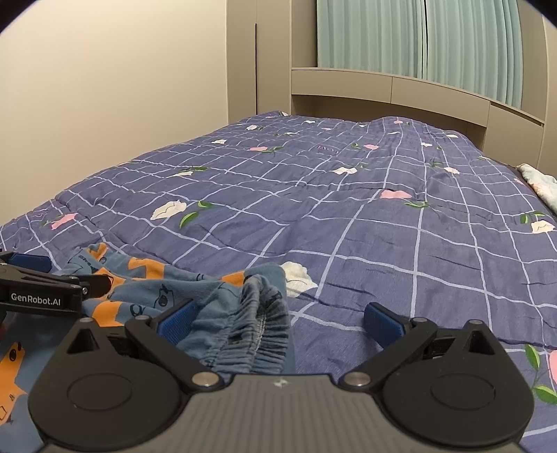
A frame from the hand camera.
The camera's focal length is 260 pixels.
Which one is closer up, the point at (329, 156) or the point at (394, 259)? The point at (394, 259), by the look of it.
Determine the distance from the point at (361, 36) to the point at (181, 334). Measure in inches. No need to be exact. About 90 in apart.
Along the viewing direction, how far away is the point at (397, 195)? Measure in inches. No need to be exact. It's 12 in away.
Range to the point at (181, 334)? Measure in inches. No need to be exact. About 4 in.
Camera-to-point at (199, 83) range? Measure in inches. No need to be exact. Estimated at 59 in.
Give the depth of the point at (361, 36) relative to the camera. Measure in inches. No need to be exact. 59 in or so.
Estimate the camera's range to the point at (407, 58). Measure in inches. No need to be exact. It's roughly 57 in from the lens.
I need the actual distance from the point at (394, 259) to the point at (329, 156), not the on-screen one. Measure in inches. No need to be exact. The distance is about 15 in.
